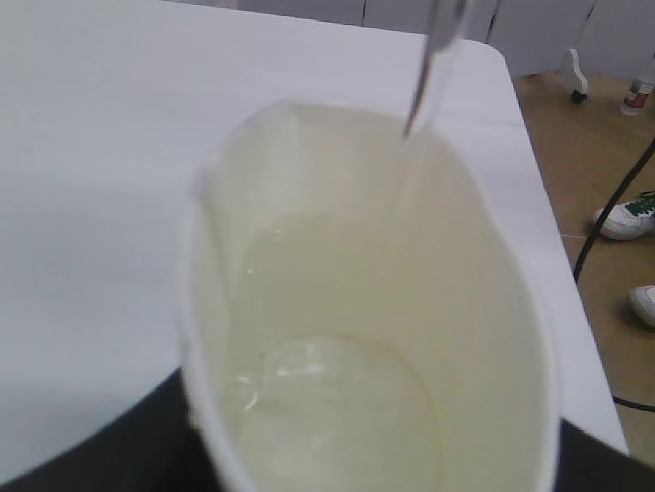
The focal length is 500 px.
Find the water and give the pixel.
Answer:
(430, 63)

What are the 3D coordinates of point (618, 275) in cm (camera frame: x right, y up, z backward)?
(69.0, -10.9, -120.5)

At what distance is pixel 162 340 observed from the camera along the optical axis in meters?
0.22

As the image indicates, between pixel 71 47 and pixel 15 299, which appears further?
pixel 71 47

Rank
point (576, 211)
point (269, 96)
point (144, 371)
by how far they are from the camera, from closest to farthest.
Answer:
1. point (144, 371)
2. point (269, 96)
3. point (576, 211)

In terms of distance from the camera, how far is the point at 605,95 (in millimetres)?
1823

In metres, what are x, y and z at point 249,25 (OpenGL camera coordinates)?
(-0.069, 0.179, -0.445)

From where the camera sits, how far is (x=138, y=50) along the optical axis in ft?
1.30

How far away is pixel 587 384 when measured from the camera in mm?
222

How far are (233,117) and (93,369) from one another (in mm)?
194

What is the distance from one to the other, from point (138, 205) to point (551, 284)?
0.22m

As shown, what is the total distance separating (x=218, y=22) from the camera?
1.454 feet

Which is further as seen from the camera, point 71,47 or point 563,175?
point 563,175

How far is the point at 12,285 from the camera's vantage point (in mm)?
232

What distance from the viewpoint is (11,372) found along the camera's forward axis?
8.00 inches

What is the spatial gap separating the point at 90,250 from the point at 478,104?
0.29 meters

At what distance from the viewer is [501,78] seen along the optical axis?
414mm

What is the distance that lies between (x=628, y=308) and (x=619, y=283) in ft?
0.23
